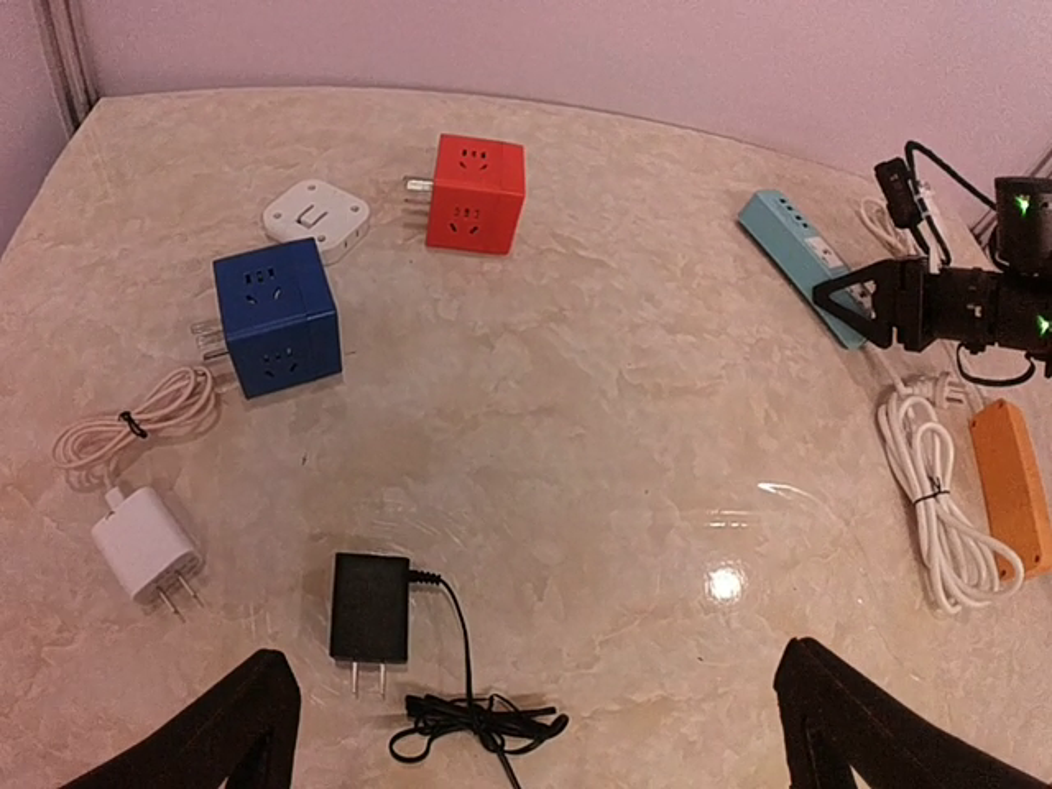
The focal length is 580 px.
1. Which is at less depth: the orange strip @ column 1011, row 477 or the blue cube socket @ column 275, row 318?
The blue cube socket is closer to the camera.
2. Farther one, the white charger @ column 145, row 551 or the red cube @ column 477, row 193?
The red cube, by depth.
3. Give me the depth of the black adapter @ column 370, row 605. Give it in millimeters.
Looks like 240 millimeters.
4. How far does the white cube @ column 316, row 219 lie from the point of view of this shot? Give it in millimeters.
Estimated at 358 millimeters.
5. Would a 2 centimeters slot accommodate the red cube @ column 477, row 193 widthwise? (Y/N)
N
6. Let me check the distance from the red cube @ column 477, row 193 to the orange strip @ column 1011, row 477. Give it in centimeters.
Close to 48.2 centimeters.
